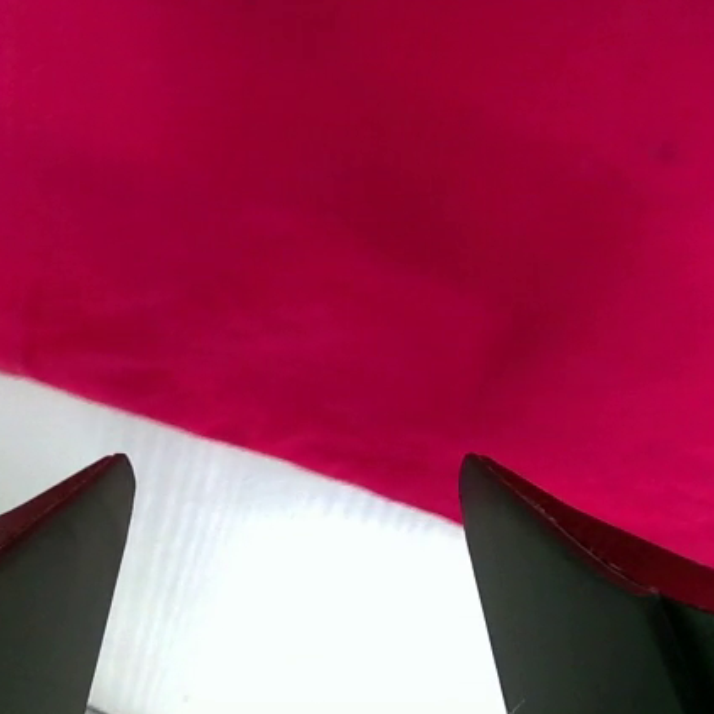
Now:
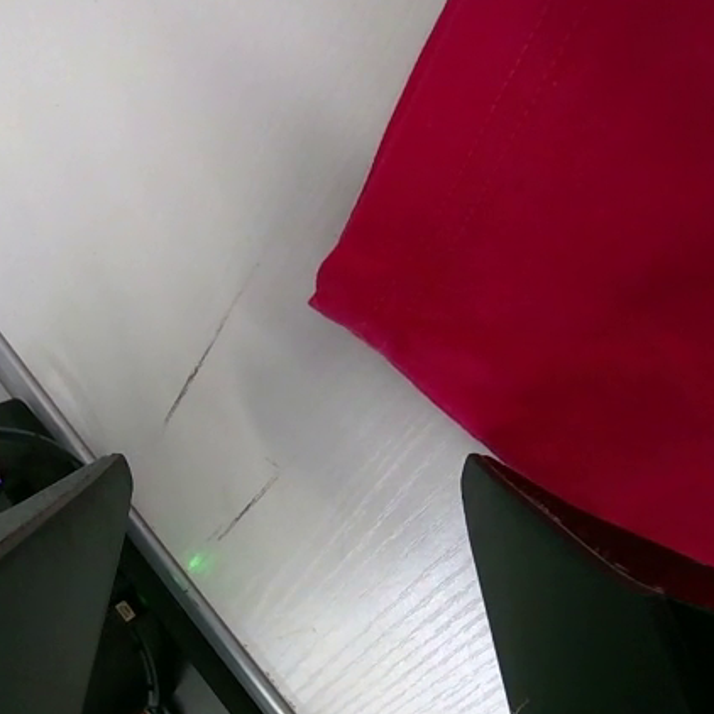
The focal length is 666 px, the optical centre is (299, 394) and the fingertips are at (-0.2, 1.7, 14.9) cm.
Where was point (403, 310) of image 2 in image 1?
[24, 336]
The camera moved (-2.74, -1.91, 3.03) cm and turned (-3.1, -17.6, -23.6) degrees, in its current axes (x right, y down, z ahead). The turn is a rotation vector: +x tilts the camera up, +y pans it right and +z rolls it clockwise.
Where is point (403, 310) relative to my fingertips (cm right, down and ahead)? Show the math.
In image 1: (24, 336)
Lens distortion: small
Corrected for the turn = (24, 336) rotated by (3.1, 17.6, 23.6) degrees = (286, 246)
Parallax in x = 286 - 403 = -117 px
Pixels from centre = 286 - 299 = -13 px
Depth = (focal length * move right - pixels from centre * move ahead) / parallax = (666 * (-2.74) - (-13) * 3.03) / (-117) = (-1824.84 - (-39.39)) / (-117) = -1785.45 / (-117) = 15.3 cm
Right of the camera = (x - centre x) * depth / focal length = (403 - 299) * 15.3 / 666 = 2.4 cm
Down from the camera = (y - centre y) * depth / focal length = (310 - 394) * 15.3 / 666 = -1.9 cm
From the fingertips = (right, down, depth) - fingertips = (2.4, -1.9, 15.3) - (-0.2, 1.7, 14.9) = (2.6, -3.6, 0.4) cm
Would the fingertips close on that exact spot? no
